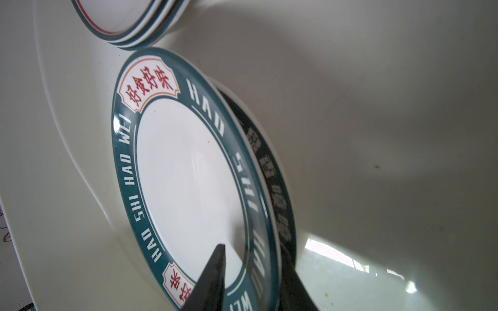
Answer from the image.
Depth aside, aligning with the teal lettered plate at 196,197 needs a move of 3.5 centimetres left and 0.5 centimetres up.
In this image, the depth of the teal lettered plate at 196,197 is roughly 12.4 centimetres.
